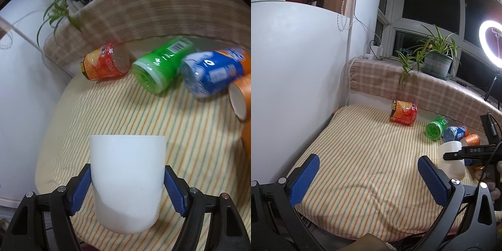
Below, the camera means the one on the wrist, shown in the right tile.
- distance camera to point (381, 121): 17.9 in.
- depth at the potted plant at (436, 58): 16.5 in.
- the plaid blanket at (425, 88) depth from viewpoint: 16.6 in.
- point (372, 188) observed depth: 9.3 in.
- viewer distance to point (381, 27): 32.1 in.
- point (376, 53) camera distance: 22.6 in.
